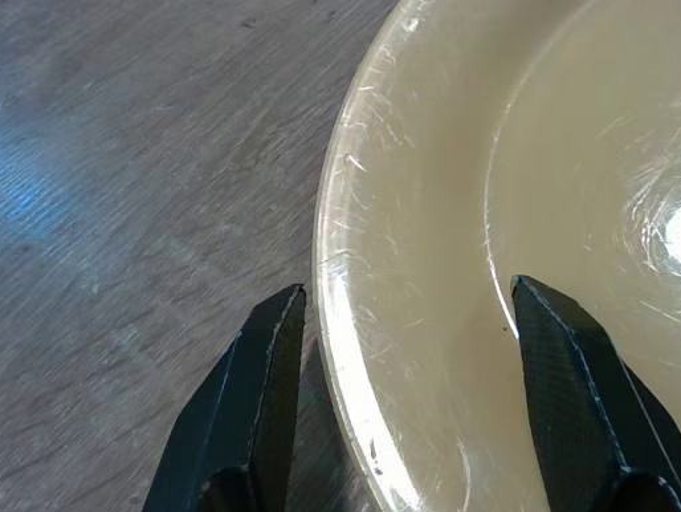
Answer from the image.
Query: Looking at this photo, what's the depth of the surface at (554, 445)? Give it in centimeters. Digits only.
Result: 8.2
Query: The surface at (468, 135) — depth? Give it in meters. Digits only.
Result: 0.119
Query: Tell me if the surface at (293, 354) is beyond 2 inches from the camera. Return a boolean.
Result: true
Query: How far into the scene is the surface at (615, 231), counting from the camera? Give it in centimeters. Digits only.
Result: 10.9
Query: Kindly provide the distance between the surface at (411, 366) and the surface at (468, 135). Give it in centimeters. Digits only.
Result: 5.4
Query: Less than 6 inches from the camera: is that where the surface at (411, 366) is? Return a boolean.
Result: true
